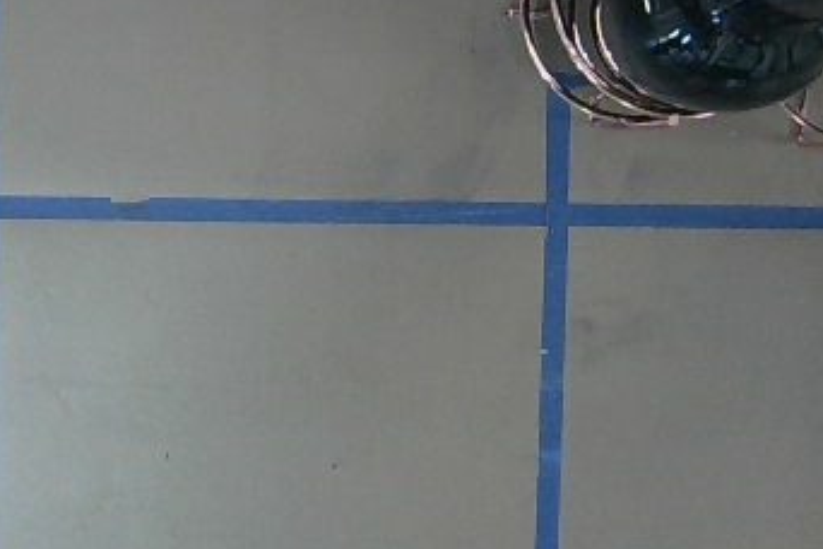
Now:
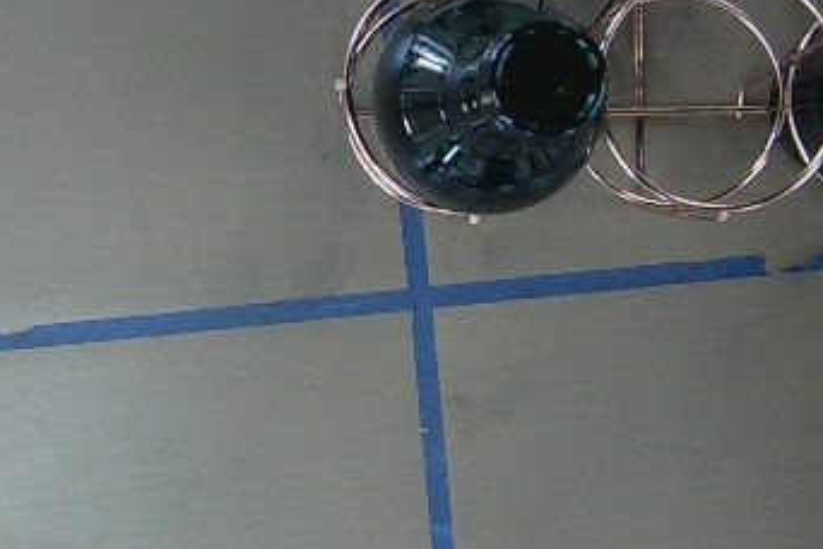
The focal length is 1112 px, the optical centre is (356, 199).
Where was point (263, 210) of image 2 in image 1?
[403, 104]
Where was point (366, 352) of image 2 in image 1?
[494, 264]
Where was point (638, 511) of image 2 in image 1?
[754, 458]
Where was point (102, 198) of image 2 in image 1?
[236, 72]
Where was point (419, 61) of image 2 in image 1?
out of view
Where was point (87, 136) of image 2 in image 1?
[228, 4]
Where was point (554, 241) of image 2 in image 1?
[703, 171]
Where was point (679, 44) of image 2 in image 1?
out of view
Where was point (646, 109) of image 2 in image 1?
hidden
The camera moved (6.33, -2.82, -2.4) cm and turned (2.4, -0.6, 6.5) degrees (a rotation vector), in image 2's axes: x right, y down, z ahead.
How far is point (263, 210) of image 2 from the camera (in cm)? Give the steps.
In image 1: (403, 104)
Lens distortion: small
With the camera's turn undone = (403, 104) rotated by (-2.4, 0.6, -6.5) degrees = (406, 145)
Disparity in x = 406 - 263 = 143 px
Pixels from centre = 406 - 356 = 50 px
Depth = (focal length · move right - pixels from centre · move ahead) / disparity = (1112 · 6.33 - 50 · (-2.4)) / 143 = (7038.96 - (-120)) / 143 = 7158.96 / 143 = 50.1 cm
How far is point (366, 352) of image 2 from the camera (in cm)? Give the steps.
In image 1: (494, 264)
Lens distortion: small
With the camera's turn undone = (494, 264) rotated by (-2.4, 0.6, -6.5) degrees = (515, 294)
Disparity in x = 515 - 366 = 149 px
Pixels from centre = 515 - 356 = 159 px
Depth = (focal length · move right - pixels from centre · move ahead) / disparity = (1112 · 6.33 - 159 · (-2.4)) / 149 = (7038.96 - (-381.6)) / 149 = 7420.56 / 149 = 49.8 cm
